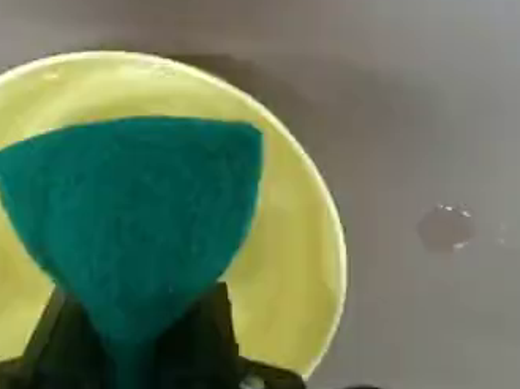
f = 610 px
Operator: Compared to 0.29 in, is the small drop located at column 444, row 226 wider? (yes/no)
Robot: Yes.
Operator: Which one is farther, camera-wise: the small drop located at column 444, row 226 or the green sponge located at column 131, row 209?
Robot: The small drop.
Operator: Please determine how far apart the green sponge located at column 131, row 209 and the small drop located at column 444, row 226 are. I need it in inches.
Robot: 4.7 in.
